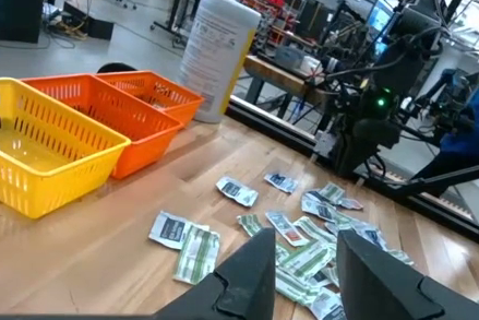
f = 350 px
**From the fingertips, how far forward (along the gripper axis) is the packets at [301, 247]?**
0.285 m

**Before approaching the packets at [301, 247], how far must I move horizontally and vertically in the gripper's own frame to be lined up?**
right 0.020 m, then down 0.156 m

